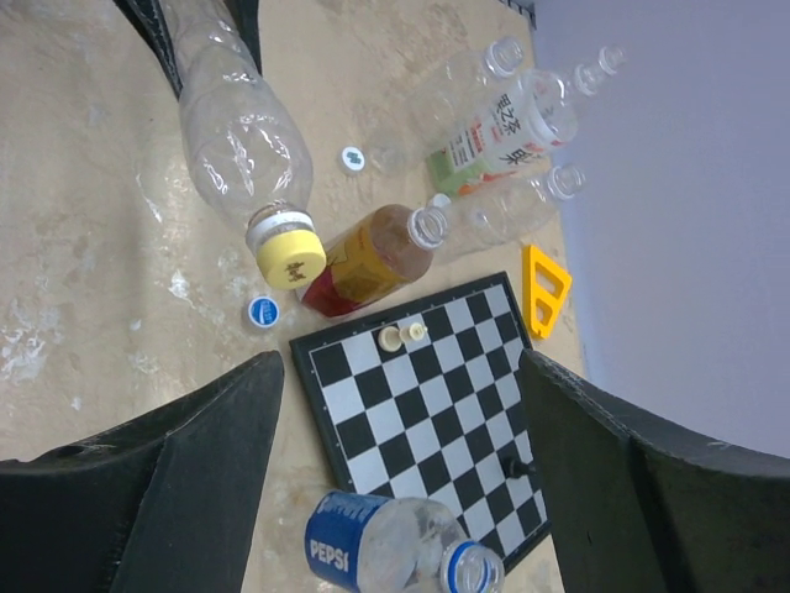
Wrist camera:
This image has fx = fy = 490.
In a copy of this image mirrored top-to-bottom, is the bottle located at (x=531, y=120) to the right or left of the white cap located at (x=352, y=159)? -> right
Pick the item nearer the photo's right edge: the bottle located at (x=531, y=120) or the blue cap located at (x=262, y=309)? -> the bottle
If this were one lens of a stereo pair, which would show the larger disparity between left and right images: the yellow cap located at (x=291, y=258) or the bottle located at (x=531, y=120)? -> the yellow cap
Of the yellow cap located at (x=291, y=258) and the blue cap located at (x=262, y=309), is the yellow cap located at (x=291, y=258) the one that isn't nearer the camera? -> no
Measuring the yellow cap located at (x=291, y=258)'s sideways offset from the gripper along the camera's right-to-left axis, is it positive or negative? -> positive
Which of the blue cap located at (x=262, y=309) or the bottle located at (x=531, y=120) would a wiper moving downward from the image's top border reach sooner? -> the bottle
